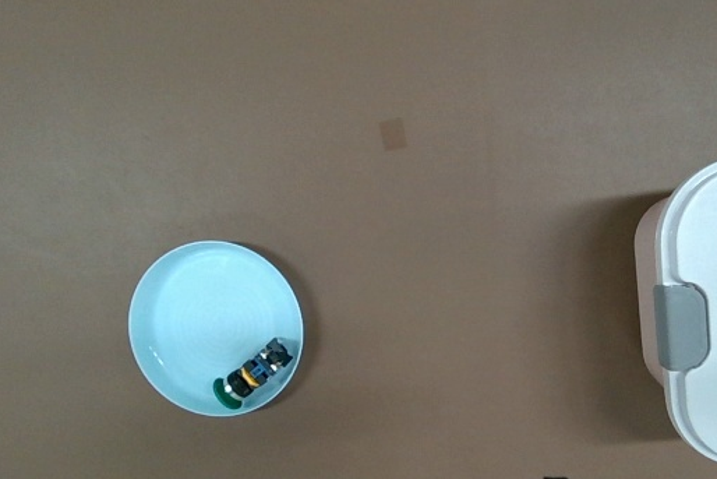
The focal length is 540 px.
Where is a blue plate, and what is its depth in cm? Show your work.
Pixel: (212, 300)
Endpoints: (129, 328), (303, 328)
Size in the image = 303 - 129 = 174 px
True size ≈ 18.5 cm
Distance = focal length * true size / size in the image = 540 * 18.5 / 174 = 57.4 cm
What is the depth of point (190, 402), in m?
0.574
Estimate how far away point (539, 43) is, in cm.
52.5
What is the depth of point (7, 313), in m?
0.588
